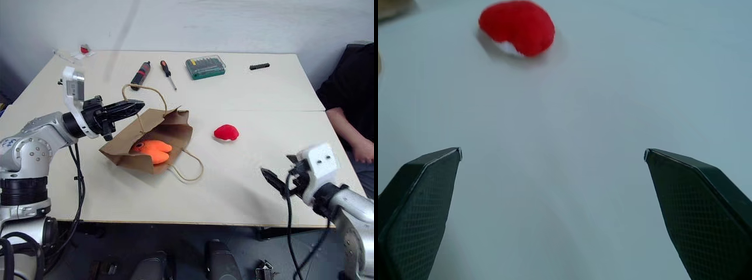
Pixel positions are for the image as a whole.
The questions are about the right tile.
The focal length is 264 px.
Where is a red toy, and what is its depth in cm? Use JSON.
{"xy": [517, 26], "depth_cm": 21.3}
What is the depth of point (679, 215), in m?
0.08
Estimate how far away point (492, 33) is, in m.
0.22
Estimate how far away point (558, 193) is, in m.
0.16
